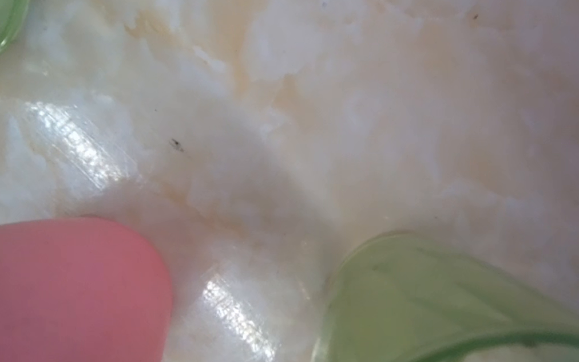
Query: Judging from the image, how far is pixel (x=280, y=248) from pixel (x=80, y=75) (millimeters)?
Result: Approximately 97 mm.
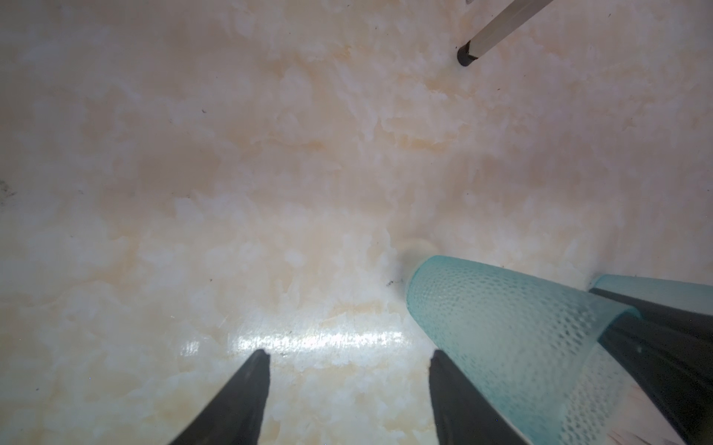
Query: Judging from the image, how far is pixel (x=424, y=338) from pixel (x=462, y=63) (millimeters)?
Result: Approximately 244 mm.
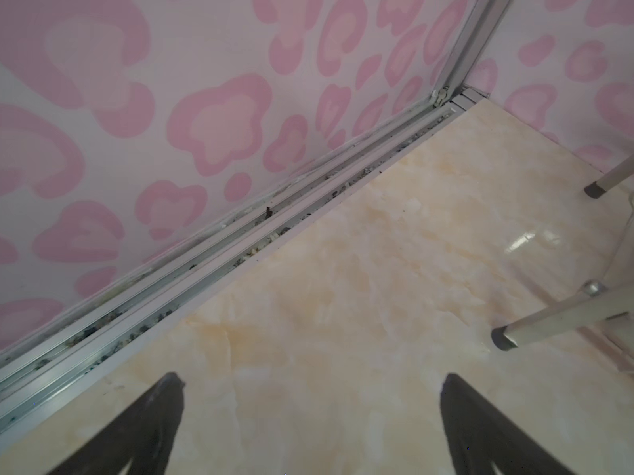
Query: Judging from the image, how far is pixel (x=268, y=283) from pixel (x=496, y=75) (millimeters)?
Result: Approximately 433 mm.
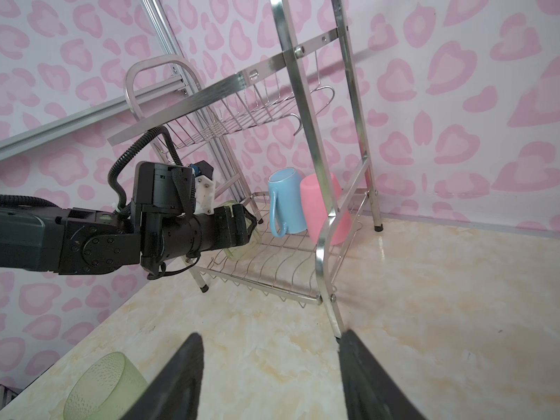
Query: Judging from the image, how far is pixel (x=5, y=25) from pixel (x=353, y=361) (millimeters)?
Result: Approximately 788 mm.
